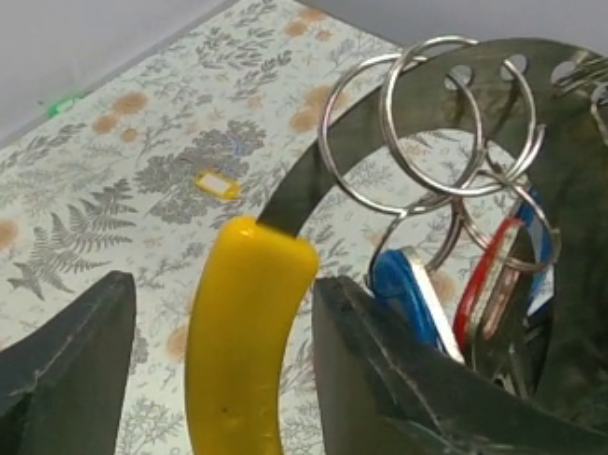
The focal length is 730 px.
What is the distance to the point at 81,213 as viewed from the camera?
0.698m

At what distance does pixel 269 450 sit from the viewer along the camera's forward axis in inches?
5.22

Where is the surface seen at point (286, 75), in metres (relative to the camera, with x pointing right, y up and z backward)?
(-0.021, 0.171, -0.814)

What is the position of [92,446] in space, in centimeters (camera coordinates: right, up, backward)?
(-3.3, -3.4, -11.2)

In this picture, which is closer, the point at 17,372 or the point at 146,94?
the point at 17,372

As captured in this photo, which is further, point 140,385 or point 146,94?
point 146,94

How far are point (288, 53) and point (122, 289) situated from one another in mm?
739

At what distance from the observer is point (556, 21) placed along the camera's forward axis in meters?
0.730

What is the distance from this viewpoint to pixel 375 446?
0.096m

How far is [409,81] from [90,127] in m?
0.731

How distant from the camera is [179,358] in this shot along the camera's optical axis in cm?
58.2

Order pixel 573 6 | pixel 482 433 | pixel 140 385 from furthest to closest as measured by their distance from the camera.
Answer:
1. pixel 573 6
2. pixel 140 385
3. pixel 482 433

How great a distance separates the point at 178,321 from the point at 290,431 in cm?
13.8

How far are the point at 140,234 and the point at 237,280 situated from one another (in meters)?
0.581

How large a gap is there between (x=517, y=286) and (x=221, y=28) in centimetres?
82.5

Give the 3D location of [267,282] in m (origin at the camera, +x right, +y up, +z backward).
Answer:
(-0.006, -0.008, -0.112)

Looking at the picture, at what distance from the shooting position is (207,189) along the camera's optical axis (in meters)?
0.705

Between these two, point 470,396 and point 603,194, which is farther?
point 603,194

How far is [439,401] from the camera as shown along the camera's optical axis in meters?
0.085

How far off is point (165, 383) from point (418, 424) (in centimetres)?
51.5

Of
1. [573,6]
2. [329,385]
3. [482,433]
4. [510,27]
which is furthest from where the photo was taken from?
[510,27]

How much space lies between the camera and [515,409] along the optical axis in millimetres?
84

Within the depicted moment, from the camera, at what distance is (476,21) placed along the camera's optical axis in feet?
2.622
